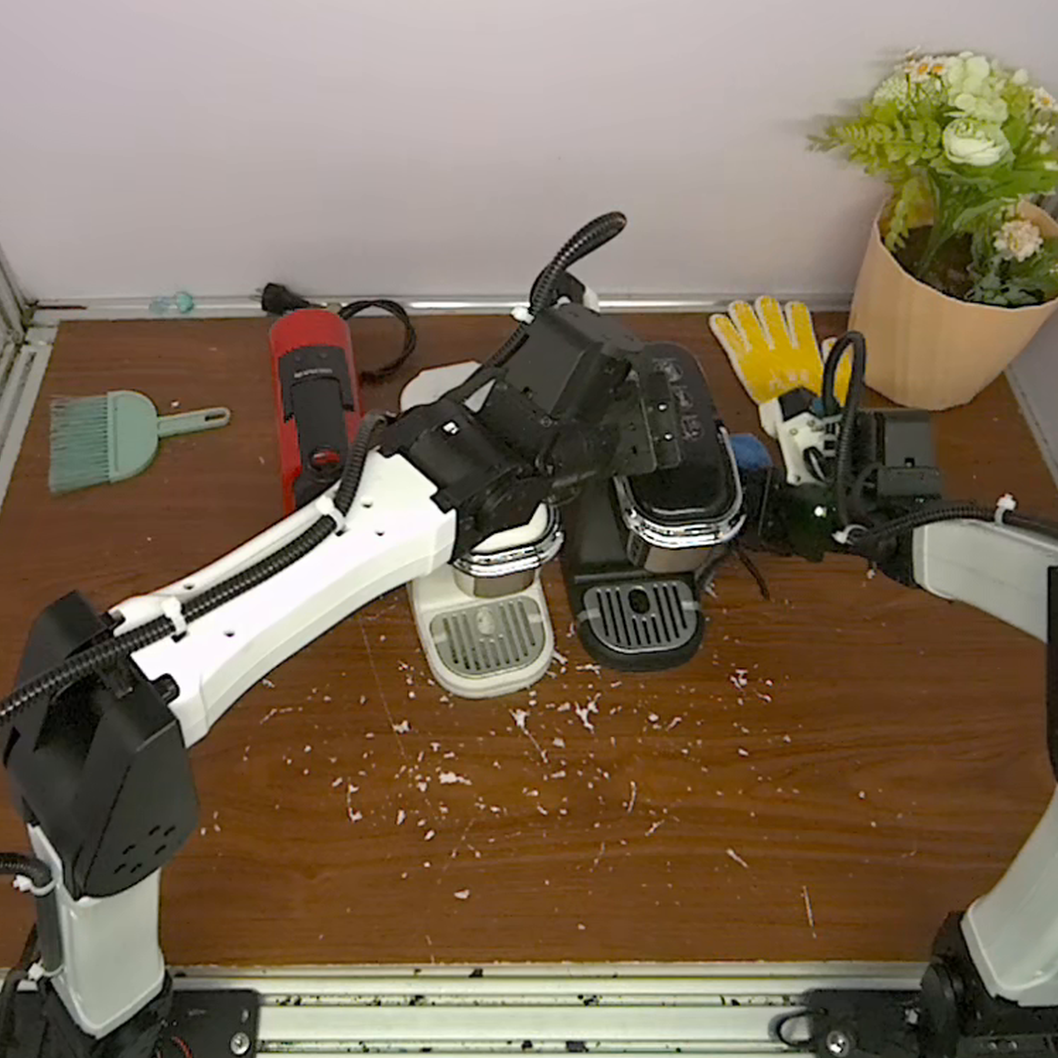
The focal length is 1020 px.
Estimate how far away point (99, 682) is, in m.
0.524
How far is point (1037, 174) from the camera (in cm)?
94.3
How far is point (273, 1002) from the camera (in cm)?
78.1
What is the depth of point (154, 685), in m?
0.460
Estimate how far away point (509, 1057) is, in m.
0.761
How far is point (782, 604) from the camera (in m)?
0.979
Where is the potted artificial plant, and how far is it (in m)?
(972, 246), 1.054 m
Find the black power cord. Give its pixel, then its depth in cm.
(273, 297), 124.6 cm
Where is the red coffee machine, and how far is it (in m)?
(317, 369), 0.913 m
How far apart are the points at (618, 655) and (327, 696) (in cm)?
26.6
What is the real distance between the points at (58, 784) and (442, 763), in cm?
45.4
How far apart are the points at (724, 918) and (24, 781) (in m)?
0.572
